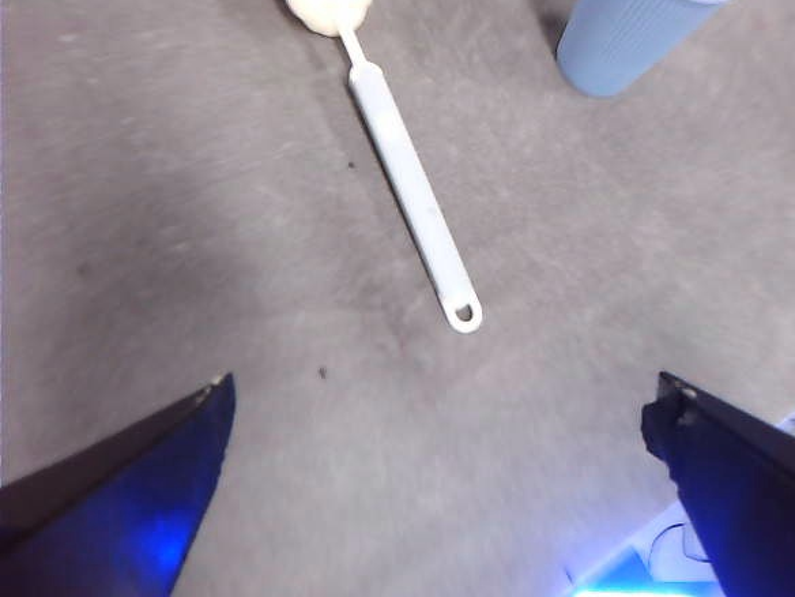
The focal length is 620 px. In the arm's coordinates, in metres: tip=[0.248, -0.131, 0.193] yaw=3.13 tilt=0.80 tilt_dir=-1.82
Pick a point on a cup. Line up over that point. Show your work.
Cup: pixel (651, 11)
Going straight down, the gripper lands at: (354, 479)
Error right in the image ≈ 0.142 m
Error up in the image ≈ 0.244 m
Image right, in the arm's axes = (cos(yaw), sin(yaw)) = (cos(3.13), sin(3.13)) = (-1.000, 0.012)
Image up, in the arm's axes = (-sin(yaw), cos(yaw)) = (-0.012, -1.000)
Move = error right × image right + error up × image up = 0.142 × (-1.000, 0.012) + 0.244 × (-0.012, -1.000) = (-0.145, -0.242) m
Target = tip + move = (0.248, -0.131) + (-0.145, -0.242) = (0.103, -0.373) m
Distance to move = √((-0.145)² + (-0.242)²) = 0.282 m
Lined up before moving (within 0.02 m)? 0.282 ≥ 0.02, so no
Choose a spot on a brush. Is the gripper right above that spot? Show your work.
Brush: pixel (409, 188)
Going straight down, the gripper lands at: (354, 479)
Error right in the image ≈ 0.019 m
Error up in the image ≈ 0.152 m
Image right, in the arm's axes = (cos(yaw), sin(yaw)) = (cos(3.13), sin(3.13)) = (-1.000, 0.012)
Image up, in the arm's axes = (-sin(yaw), cos(yaw)) = (-0.012, -1.000)
Move = error right × image right + error up × image up = 0.019 × (-1.000, 0.012) + 0.152 × (-0.012, -1.000) = (-0.021, -0.152) m
Target = tip + move = (0.248, -0.131) + (-0.021, -0.152) = (0.227, -0.283) m
Distance to move = √((-0.021)² + (-0.152)²) = 0.153 m
Lined up (within 0.02 m)? 0.153 ≥ 0.02, so no
